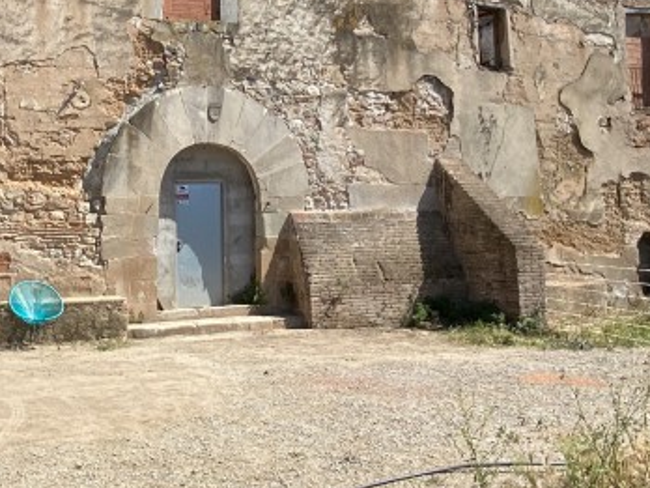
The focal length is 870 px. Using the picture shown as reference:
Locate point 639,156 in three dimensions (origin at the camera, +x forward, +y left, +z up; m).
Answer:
(14.37, -4.96, 1.44)

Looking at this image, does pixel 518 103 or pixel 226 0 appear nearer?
pixel 226 0

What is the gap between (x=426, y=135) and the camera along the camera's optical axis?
1242 centimetres

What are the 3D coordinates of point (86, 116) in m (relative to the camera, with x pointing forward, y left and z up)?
(10.28, 2.89, 1.53)

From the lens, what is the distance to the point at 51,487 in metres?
4.46

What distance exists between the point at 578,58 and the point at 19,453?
11.3 m

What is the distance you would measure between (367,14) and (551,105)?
11.2 feet

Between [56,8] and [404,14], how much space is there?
4882 millimetres

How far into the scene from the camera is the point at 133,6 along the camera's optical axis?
10.6 metres

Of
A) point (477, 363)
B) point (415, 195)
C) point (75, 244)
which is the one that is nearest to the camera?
point (477, 363)

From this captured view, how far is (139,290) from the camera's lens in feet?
34.6

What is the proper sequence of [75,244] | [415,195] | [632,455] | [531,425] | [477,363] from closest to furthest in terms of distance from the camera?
[632,455], [531,425], [477,363], [75,244], [415,195]

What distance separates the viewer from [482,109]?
12857mm

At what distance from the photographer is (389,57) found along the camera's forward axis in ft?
39.9

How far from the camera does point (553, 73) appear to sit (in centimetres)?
1361

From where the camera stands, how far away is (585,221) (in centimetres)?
1384

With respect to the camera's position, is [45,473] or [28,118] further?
[28,118]

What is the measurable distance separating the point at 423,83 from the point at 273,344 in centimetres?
473

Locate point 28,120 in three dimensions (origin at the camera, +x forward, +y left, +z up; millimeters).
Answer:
(9971, 3500, 1447)

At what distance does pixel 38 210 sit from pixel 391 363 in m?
4.51

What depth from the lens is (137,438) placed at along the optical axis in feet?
18.0

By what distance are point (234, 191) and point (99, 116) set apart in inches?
81.7

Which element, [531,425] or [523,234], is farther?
[523,234]
